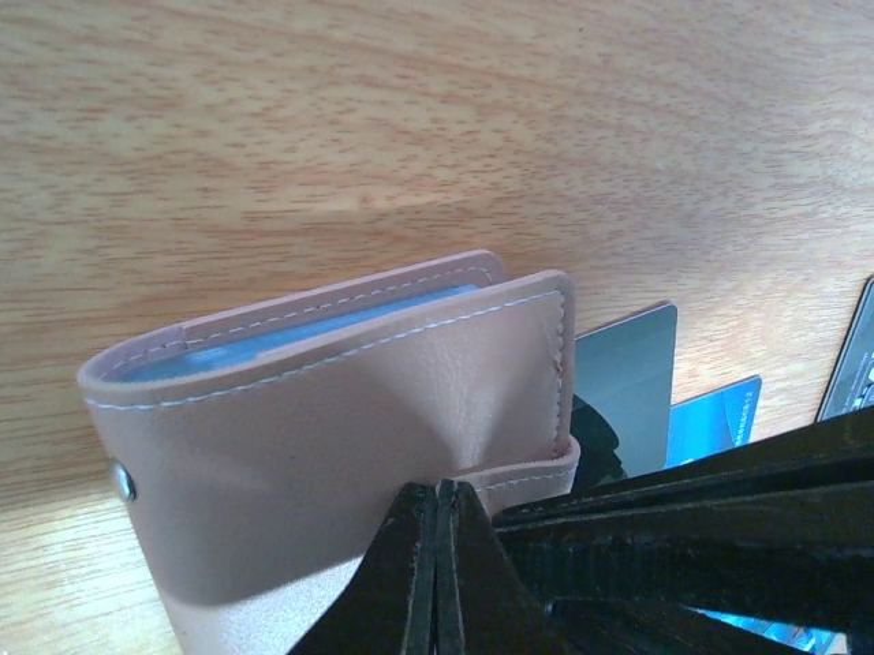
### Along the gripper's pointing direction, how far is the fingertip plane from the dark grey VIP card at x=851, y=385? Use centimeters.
Approximately 10.0 cm.

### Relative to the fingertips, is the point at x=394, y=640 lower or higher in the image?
The point at x=394, y=640 is lower in the image.

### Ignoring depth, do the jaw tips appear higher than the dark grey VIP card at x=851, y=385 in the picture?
No.

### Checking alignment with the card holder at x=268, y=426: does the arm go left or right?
I'm going with left.

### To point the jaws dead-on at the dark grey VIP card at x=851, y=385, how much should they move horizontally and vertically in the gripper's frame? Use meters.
Shift 0.155 m right and 0.036 m down.

